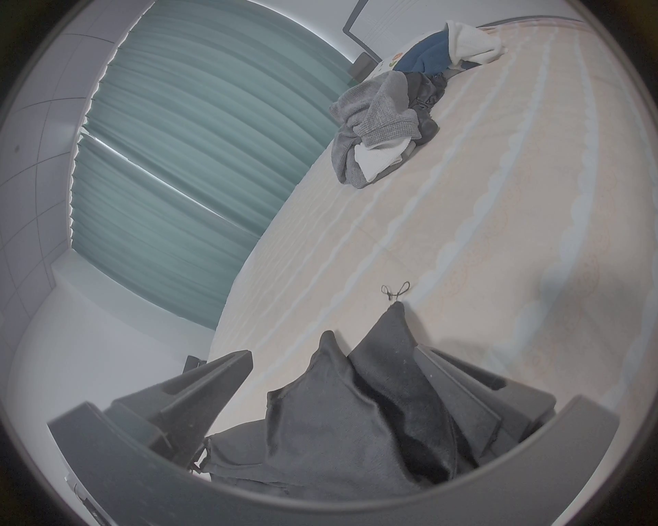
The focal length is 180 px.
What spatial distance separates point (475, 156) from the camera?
5.33 inches

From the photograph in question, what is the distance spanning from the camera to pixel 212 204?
1.361 meters

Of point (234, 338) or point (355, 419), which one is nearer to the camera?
point (355, 419)

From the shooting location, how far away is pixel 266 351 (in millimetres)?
297

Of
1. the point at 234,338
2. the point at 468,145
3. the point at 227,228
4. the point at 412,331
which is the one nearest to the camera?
the point at 412,331

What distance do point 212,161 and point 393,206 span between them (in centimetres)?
159.8

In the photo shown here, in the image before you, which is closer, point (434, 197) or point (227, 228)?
point (434, 197)

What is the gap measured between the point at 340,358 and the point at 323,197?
0.422 meters

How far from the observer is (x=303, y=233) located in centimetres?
44.9

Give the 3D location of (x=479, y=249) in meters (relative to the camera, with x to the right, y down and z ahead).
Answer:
(0.111, -0.010, 0.107)

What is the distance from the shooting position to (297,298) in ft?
0.980

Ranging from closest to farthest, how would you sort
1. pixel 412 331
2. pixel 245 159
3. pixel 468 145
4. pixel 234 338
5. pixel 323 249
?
pixel 412 331, pixel 468 145, pixel 323 249, pixel 234 338, pixel 245 159

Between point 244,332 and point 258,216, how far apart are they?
1.279 meters

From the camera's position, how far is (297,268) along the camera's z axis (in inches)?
14.34

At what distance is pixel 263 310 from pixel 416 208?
394 millimetres

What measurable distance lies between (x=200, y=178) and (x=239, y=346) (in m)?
1.482

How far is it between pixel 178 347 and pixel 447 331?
8.764ft

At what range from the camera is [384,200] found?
0.233 metres

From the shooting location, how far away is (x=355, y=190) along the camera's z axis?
1.060 feet

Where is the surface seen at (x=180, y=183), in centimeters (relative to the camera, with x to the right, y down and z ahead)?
(-128.8, -69.2, 118.1)

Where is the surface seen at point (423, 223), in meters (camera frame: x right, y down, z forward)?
(0.094, -0.039, 0.162)

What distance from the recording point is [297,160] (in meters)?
1.325
